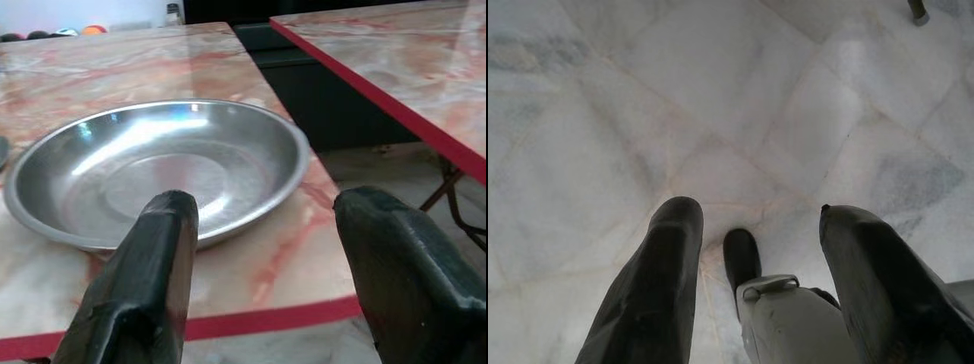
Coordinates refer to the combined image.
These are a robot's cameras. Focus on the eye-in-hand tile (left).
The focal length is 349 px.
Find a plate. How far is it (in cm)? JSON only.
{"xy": [157, 170], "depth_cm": 25.7}
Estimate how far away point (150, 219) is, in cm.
7.5
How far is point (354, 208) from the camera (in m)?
0.087
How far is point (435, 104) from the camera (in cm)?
30.8
